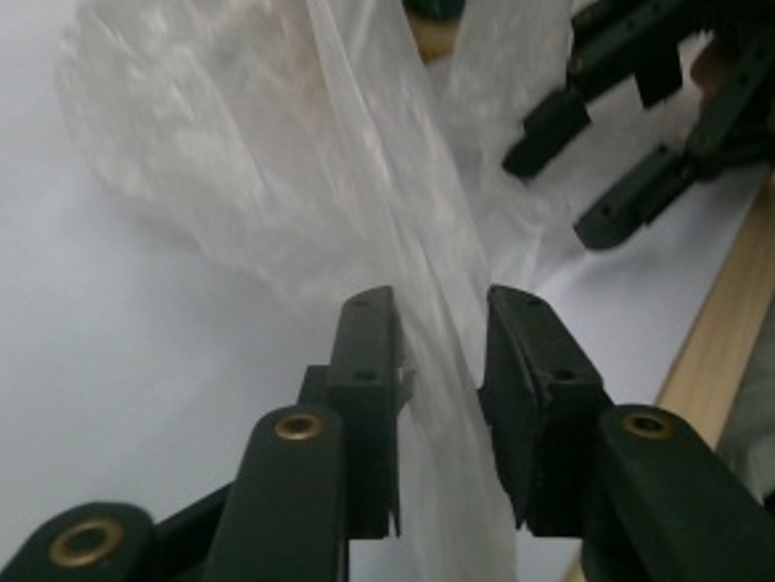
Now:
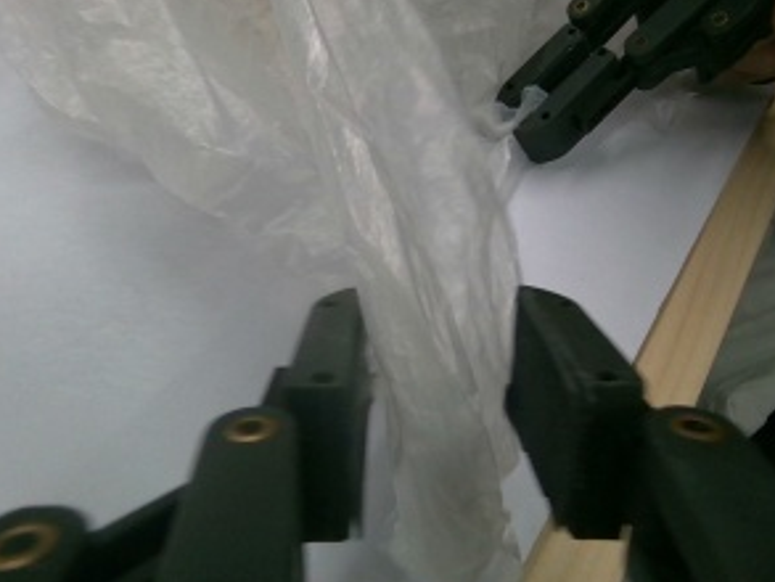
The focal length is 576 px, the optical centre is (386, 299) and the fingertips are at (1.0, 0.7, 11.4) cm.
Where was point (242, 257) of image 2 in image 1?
[279, 319]
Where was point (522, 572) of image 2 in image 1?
out of view
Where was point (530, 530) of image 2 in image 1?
[550, 579]
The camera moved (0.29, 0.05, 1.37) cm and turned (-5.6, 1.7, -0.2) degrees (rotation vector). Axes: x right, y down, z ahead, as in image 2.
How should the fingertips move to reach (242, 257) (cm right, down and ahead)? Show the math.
In image 1: (279, 319)
Lens distortion: small
Without the rotation = (279, 319) rotated by (5.6, -1.7, 0.2) degrees = (261, 262)
Disparity in x = 261 - 242 = 19 px
Pixels from centre = 261 - 386 = -125 px
Depth = (focal length * move right - pixels from centre * move ahead) / disparity = (576 * 0.29 - (-125) * 1.37) / 19 = (167.04 - (-171.25)) / 19 = 338.29 / 19 = 17.8 cm
Right of the camera = (x - centre x) * depth / focal length = (242 - 386) * 17.8 / 576 = -4.5 cm
Down from the camera = (y - centre y) * depth / focal length = (257 - 299) * 17.8 / 576 = -1.3 cm
Offset = (right, down, depth) - fingertips = (-4.5, -1.3, 17.8) - (1.0, 0.7, 11.4) = (-5.5, -2.0, 6.4) cm
Would the fingertips close on that exact spot? no
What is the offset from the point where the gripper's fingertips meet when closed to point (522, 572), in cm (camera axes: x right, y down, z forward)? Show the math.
In image 1: out of view, so can't triangulate
Estimated depth: about 13.5 cm
Right of the camera = (x - centre x) * depth / focal length = (522 - 386) * 13.5 / 576 = 3.2 cm
Down from the camera = (y - centre y) * depth / focal length = (572 - 299) * 13.5 / 576 = 6.4 cm
Offset = (right, down, depth) - fingertips = (3.2, 6.4, 13.5) - (1.0, 0.7, 11.4) = (2.2, 5.7, 2.1) cm
Would the fingertips close on that exact spot? no
